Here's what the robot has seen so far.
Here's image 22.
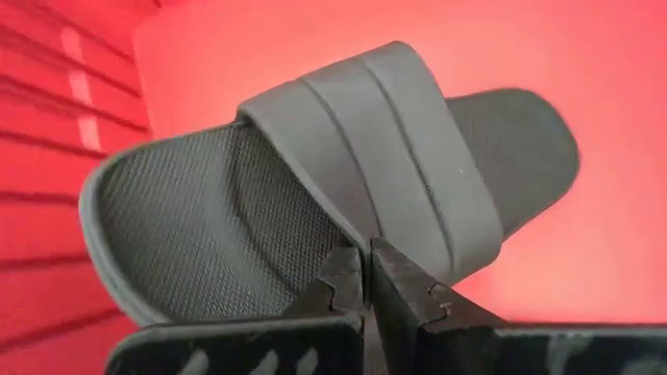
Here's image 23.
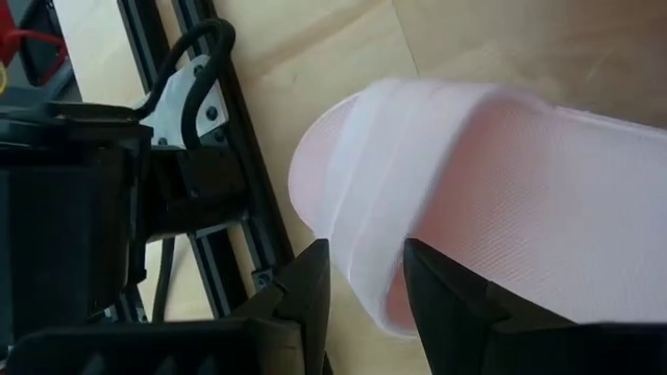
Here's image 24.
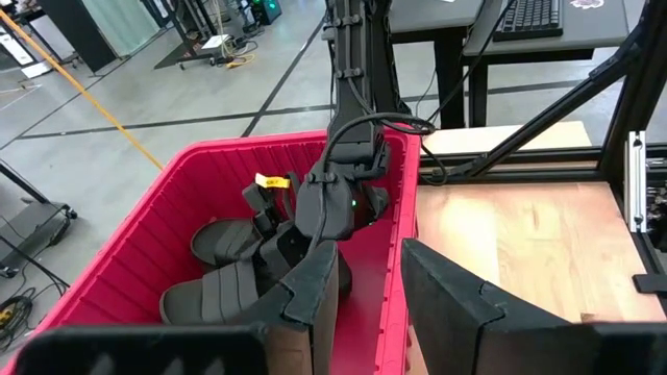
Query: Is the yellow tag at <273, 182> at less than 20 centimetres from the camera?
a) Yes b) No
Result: b) No
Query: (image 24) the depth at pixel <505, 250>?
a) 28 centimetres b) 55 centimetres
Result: b) 55 centimetres
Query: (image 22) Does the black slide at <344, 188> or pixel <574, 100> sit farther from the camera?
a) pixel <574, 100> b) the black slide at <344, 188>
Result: a) pixel <574, 100>
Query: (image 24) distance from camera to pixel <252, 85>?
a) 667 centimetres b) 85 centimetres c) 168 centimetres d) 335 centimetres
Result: d) 335 centimetres
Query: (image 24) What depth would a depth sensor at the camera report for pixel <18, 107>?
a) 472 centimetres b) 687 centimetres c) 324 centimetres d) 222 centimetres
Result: a) 472 centimetres
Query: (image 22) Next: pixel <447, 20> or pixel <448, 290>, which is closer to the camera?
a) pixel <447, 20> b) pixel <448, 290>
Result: b) pixel <448, 290>
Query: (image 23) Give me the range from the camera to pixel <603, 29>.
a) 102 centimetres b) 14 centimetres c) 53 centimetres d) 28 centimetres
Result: b) 14 centimetres
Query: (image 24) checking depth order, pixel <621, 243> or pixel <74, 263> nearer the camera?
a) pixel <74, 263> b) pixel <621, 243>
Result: b) pixel <621, 243>
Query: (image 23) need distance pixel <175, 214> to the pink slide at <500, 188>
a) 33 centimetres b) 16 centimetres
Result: b) 16 centimetres
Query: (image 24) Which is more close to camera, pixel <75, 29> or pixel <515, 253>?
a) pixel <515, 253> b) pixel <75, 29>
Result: a) pixel <515, 253>
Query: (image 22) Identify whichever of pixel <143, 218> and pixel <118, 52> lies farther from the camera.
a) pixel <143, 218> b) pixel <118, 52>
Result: b) pixel <118, 52>
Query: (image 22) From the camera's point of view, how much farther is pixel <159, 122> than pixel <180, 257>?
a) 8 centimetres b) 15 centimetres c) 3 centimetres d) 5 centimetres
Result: b) 15 centimetres
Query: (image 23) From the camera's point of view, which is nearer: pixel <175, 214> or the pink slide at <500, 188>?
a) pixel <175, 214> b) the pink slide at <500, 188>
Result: b) the pink slide at <500, 188>
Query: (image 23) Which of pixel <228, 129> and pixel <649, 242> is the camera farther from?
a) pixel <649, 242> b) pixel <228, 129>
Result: b) pixel <228, 129>
